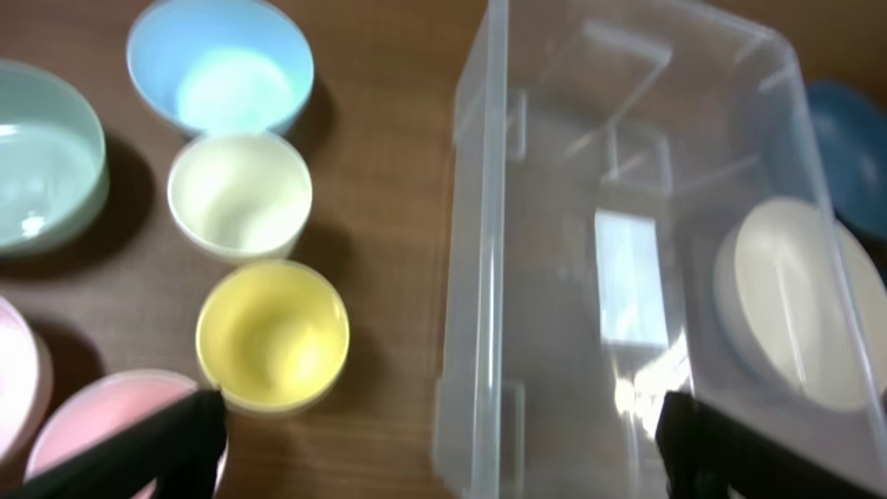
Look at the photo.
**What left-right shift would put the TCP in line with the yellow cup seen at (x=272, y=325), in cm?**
11.8 centimetres to the left

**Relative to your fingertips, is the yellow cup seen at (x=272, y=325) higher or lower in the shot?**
higher

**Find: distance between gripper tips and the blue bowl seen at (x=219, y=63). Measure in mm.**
369 millimetres

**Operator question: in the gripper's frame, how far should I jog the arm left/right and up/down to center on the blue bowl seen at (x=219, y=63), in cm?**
18.2 centimetres to the left / 5.0 centimetres up

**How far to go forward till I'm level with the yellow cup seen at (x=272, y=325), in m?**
0.183 metres

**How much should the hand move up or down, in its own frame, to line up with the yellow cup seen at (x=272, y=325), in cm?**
10.9 centimetres down

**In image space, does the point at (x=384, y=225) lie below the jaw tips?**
no

